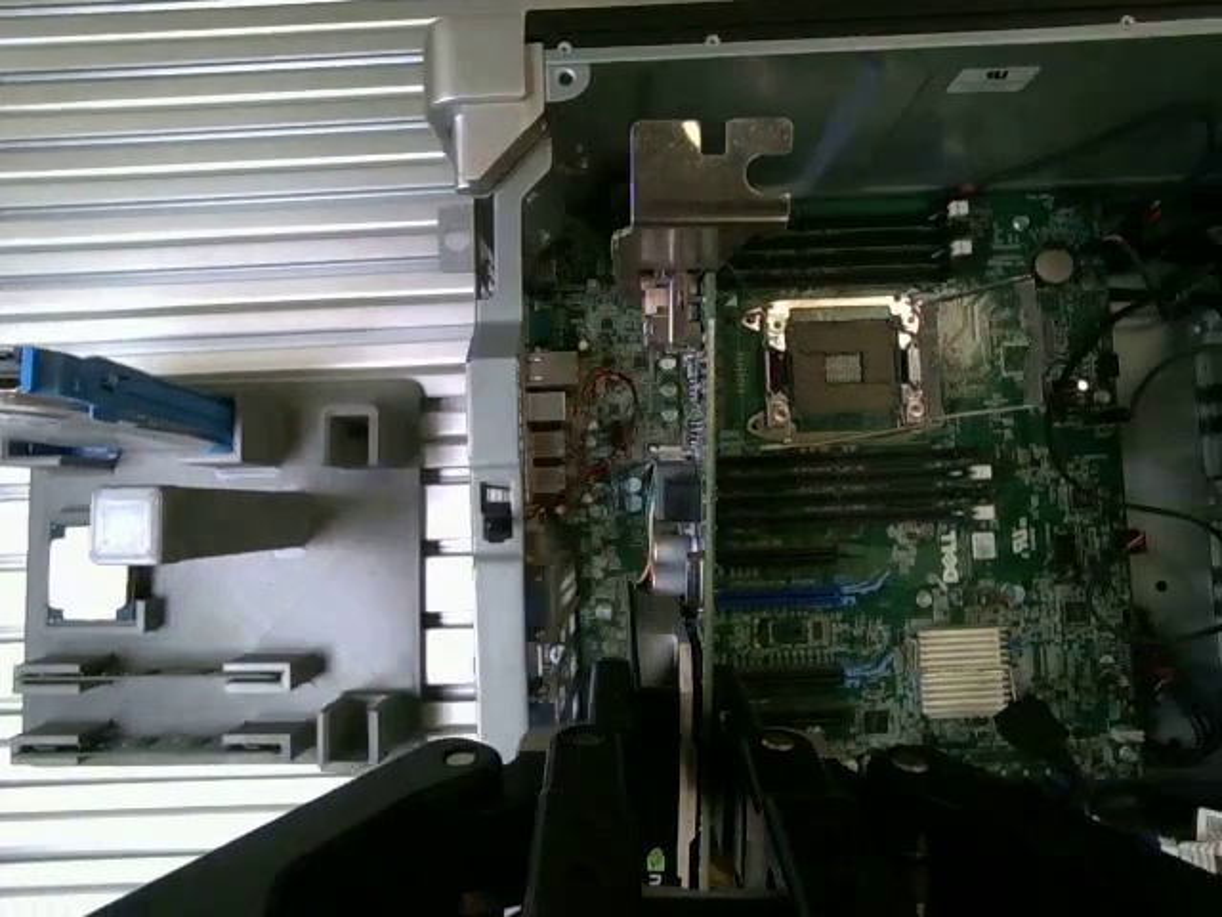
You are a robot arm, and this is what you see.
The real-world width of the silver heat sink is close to forty-four millimetres.
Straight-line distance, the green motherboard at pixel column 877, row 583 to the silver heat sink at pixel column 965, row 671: sixty-four millimetres.
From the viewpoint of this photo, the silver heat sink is three hundred seventy-four millimetres away.
